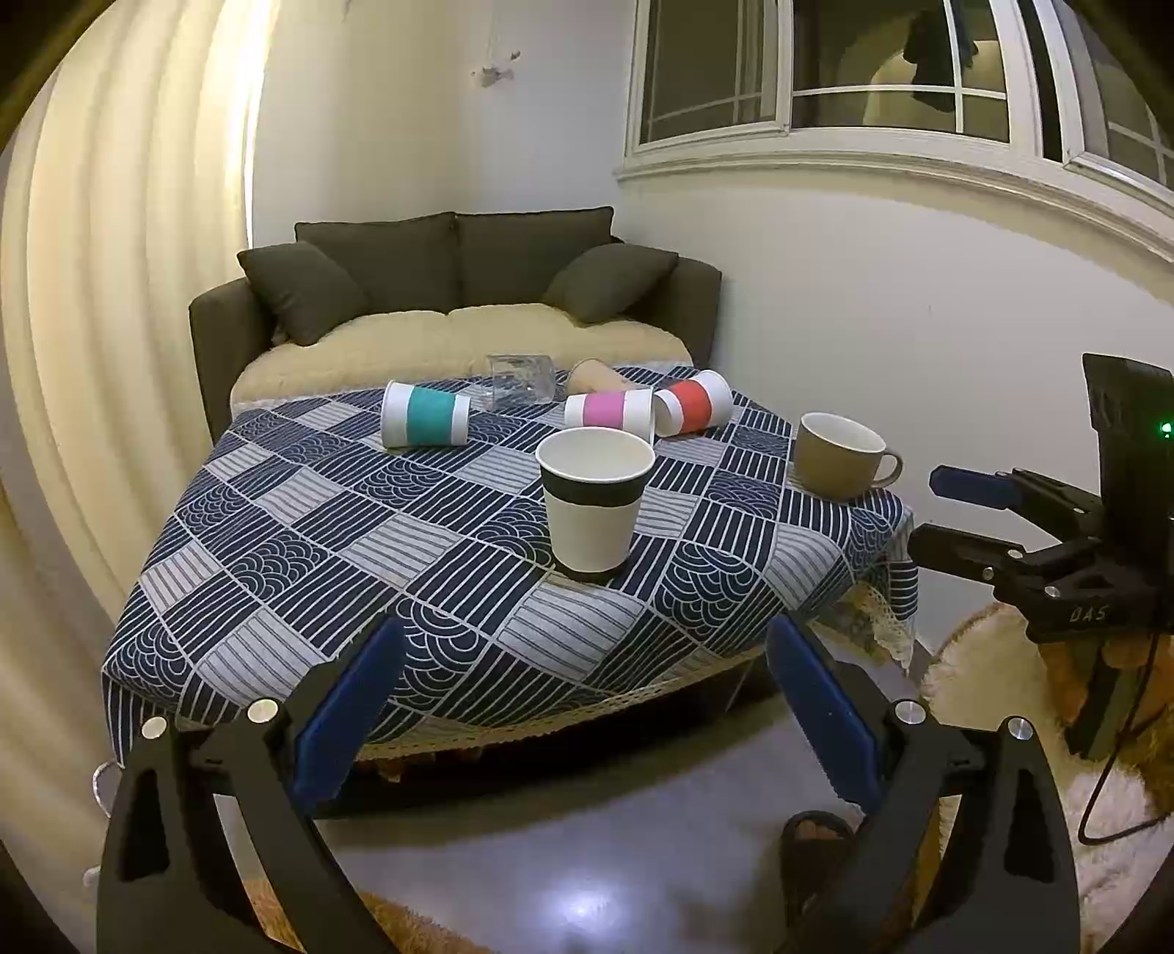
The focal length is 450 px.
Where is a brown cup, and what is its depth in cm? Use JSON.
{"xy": [591, 374], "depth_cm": 54.5}
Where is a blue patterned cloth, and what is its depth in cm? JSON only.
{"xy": [330, 573], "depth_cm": 29.5}
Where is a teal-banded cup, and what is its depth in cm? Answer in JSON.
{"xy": [425, 414], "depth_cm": 44.1}
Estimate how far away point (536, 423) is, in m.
0.543
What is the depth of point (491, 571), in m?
0.316
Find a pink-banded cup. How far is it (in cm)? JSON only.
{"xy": [608, 408], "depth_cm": 46.1}
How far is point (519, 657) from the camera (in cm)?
27.3
